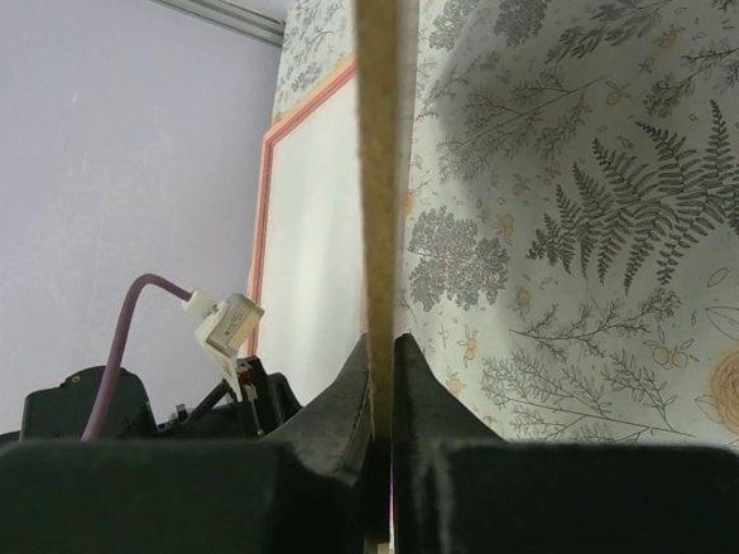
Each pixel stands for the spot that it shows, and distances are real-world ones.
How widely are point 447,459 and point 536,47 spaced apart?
0.419 meters

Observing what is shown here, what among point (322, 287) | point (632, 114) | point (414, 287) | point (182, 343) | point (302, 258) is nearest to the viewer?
point (632, 114)

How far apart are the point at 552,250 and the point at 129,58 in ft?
2.422

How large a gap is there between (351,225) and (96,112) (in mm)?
466

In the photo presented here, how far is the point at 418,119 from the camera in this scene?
51.4cm

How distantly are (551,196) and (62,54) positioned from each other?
742 mm

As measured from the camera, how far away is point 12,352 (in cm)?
75.9

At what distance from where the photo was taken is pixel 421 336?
46.8 centimetres

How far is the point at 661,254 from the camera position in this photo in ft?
0.958

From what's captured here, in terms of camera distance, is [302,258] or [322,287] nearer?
[322,287]

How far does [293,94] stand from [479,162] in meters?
0.465

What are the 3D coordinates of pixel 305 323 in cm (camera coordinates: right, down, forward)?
(-7.8, 5.7, 67.1)

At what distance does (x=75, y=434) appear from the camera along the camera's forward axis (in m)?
0.314

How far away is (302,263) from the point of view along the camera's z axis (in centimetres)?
70.0

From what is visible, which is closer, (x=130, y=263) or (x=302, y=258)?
(x=302, y=258)

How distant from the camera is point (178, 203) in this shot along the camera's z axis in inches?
34.10

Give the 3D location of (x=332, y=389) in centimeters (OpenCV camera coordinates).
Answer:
(-0.7, 2.0, 10.0)

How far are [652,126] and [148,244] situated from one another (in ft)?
2.413

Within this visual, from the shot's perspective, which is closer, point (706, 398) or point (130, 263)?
point (706, 398)

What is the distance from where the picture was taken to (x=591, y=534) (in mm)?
30

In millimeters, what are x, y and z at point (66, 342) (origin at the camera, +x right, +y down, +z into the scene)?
(-432, 94, 792)

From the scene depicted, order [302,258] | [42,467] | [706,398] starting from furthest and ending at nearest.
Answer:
[302,258] → [706,398] → [42,467]

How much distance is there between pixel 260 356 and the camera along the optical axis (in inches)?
31.03
